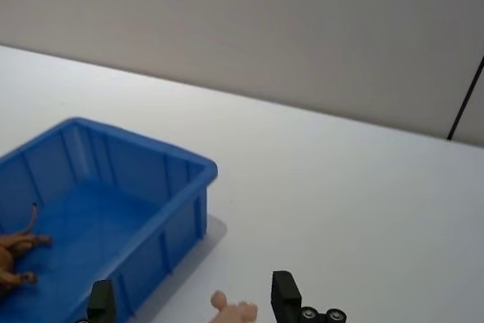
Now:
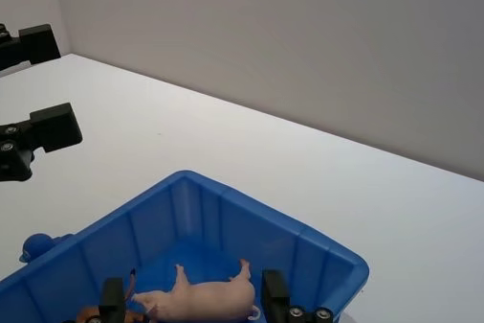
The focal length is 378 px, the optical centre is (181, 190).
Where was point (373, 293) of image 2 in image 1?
[239, 201]
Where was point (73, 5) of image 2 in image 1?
out of view
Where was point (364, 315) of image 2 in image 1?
[231, 217]
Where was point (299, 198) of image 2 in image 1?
[185, 141]
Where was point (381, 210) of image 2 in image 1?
[250, 142]
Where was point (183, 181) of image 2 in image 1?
[73, 127]
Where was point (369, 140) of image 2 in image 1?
[245, 91]
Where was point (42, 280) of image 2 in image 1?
out of view
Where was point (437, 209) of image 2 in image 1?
[293, 136]
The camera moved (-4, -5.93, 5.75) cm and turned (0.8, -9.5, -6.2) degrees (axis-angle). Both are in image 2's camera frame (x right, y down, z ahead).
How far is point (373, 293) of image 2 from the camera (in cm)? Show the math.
Same point in image 1: (239, 201)
Lens distortion: small
Without the rotation = (239, 201) rotated by (-0.8, 9.5, 6.2) degrees = (303, 217)
Disparity in y = 217 − 293 = -76 px
Pixels from centre = 217 − 190 = 27 px
Depth = (focal length × move down − pixels from centre × move ahead) ÷ disparity = (378 × (-5.93) − 27 × 5.75) ÷ (-76) = (-2241.54 − 155.25) ÷ (-76) = -2396.79 ÷ (-76) = 31.5 cm
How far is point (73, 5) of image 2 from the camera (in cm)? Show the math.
Same point in image 1: out of view, so can't triangulate
Estimated depth ≈ 78.4 cm
